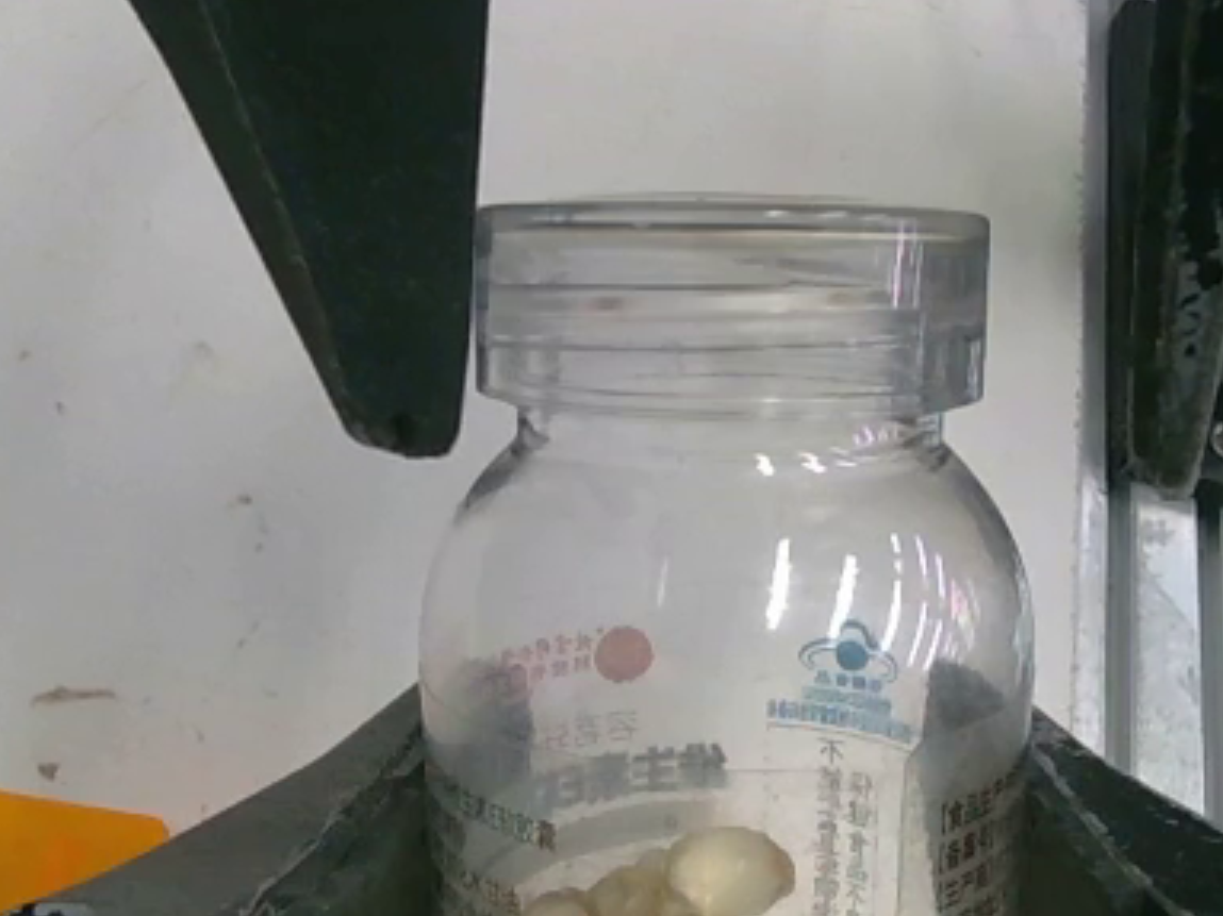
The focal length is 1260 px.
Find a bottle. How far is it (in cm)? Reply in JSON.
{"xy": [729, 620], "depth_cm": 8.7}
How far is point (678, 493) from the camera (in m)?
0.09
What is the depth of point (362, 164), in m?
0.11
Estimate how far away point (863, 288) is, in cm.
8.4
